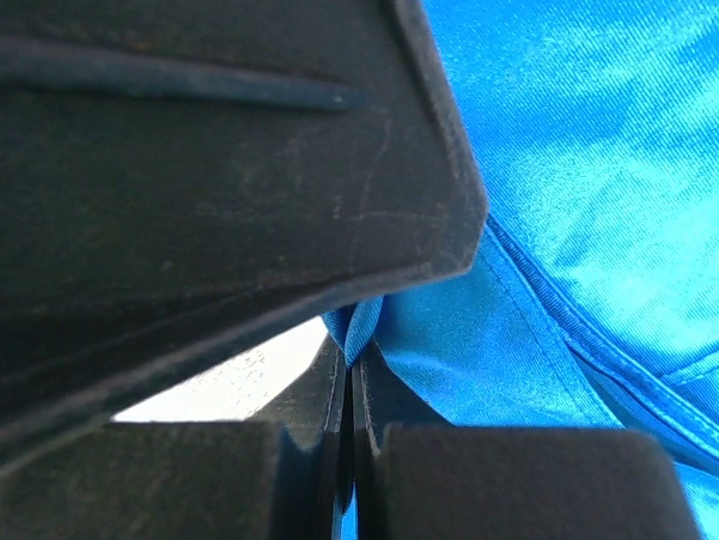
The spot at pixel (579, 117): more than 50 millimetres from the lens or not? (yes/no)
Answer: yes
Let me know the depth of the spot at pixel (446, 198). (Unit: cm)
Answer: approx. 6.3 centimetres
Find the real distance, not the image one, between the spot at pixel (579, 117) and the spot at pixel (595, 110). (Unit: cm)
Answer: approx. 0.3 centimetres
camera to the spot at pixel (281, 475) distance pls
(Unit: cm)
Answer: approx. 3.6 centimetres
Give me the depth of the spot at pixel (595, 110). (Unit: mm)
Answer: approx. 103 millimetres
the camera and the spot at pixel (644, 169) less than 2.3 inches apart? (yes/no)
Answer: no
